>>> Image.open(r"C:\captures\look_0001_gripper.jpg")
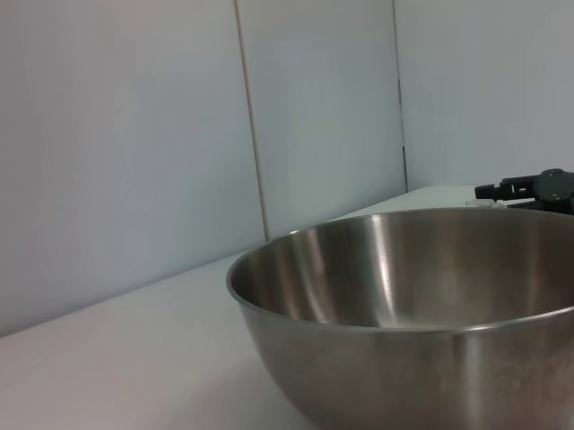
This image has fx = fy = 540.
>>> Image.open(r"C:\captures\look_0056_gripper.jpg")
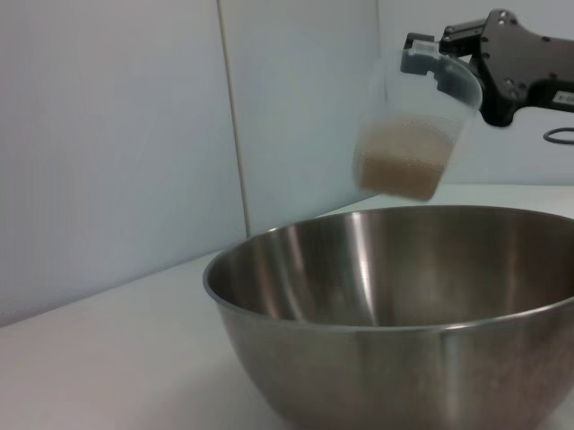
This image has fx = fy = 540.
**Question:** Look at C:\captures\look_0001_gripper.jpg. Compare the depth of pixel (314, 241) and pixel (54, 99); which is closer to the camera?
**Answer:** pixel (314, 241)

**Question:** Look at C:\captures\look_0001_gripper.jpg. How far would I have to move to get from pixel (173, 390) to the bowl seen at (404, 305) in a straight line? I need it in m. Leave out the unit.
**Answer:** 0.176

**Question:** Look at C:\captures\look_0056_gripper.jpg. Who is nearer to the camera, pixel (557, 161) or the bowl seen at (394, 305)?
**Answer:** bowl seen at (394, 305)

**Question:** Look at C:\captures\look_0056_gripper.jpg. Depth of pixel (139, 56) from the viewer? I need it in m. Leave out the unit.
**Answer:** 0.625

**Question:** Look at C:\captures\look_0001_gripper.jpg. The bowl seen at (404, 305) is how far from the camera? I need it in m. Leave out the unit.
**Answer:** 0.406

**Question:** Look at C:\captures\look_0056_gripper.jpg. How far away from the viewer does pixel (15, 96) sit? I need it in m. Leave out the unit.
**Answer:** 0.535

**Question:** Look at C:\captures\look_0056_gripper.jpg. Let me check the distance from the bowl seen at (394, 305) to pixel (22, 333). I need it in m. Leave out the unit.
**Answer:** 0.341

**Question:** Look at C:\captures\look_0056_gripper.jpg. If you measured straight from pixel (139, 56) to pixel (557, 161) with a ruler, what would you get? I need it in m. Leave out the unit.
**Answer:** 0.620

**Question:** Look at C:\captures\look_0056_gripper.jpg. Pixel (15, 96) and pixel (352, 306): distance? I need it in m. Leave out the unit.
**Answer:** 0.383

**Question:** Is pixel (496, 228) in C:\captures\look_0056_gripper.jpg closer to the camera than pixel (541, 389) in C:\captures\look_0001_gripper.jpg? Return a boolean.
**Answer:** false

